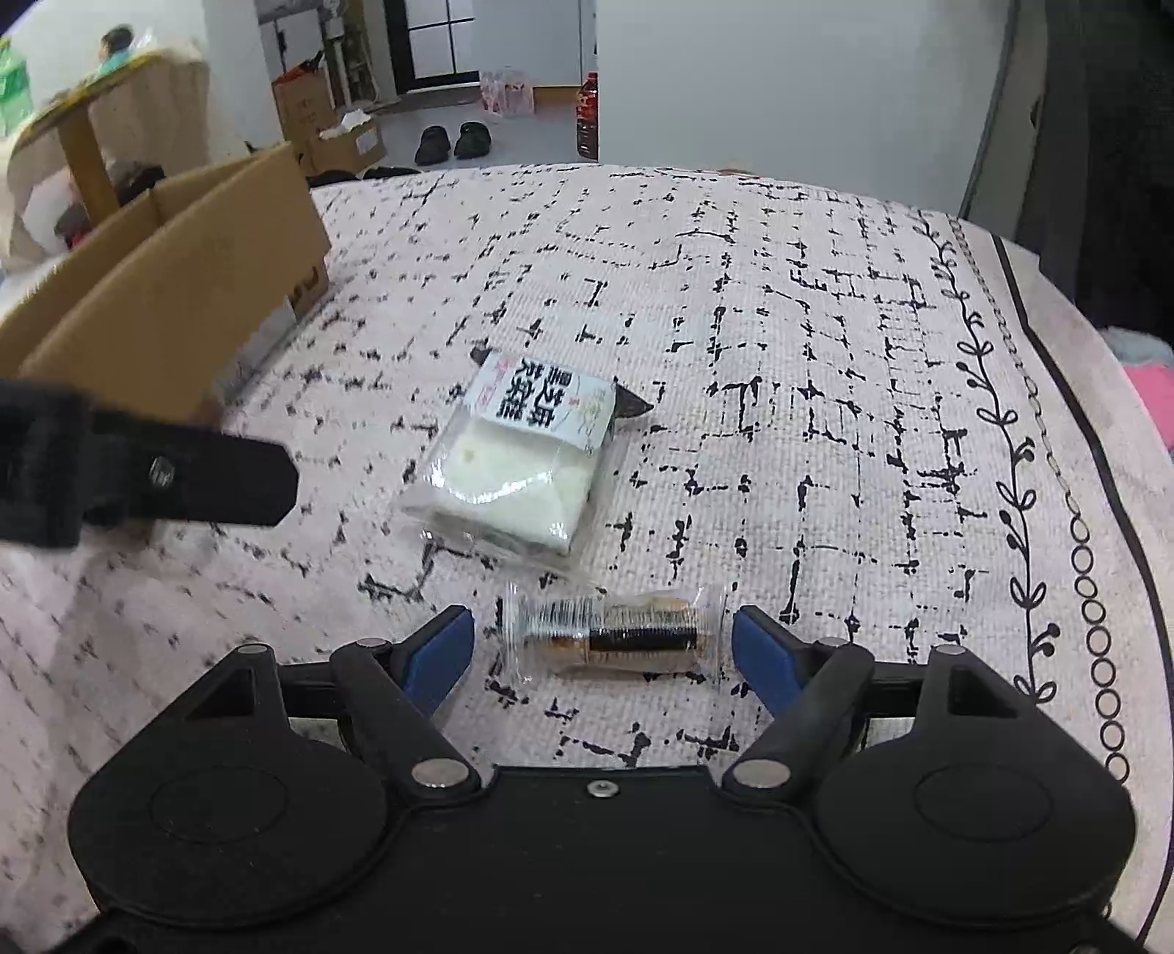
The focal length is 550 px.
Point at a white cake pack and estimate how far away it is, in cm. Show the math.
Pixel: (513, 462)
Edge pixels: (479, 550), (560, 366)
Size in the image = sqrt((560 - 479)^2 + (550 - 366)^2) = 201 px
Physical size: about 6.8 cm
Depth = focal length * physical size / size in the image = 550 * 6.8 / 201 = 18.6 cm
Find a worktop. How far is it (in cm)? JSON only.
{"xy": [844, 308], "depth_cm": 23.9}
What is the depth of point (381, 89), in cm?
234.5
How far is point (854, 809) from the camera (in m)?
0.047
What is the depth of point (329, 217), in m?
0.354
